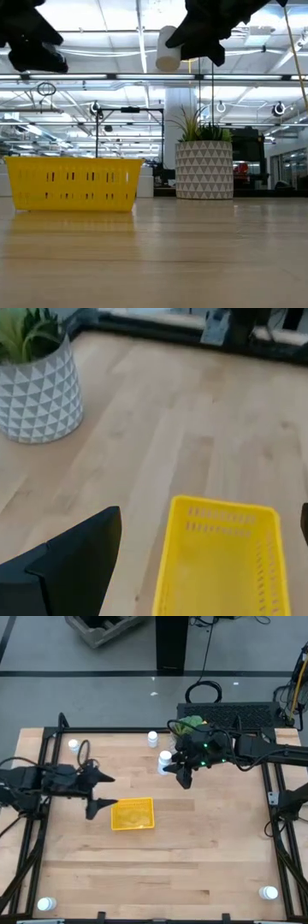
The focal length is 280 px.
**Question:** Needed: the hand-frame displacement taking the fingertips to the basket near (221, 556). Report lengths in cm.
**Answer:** 3.1 centimetres to the right, 15.1 centimetres down and 16.5 centimetres forward to reach the basket near (221, 556).

